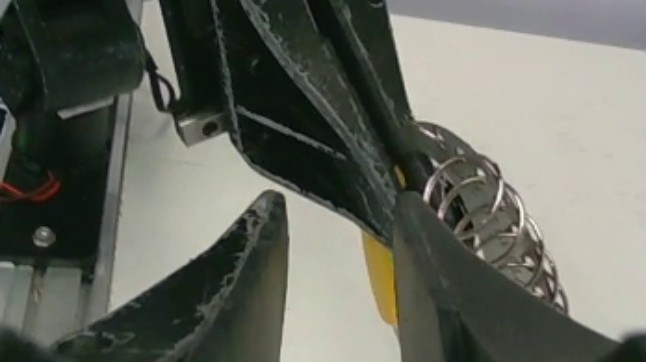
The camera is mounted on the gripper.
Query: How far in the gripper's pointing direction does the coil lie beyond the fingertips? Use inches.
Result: 0.7 in
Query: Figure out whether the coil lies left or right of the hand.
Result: Right
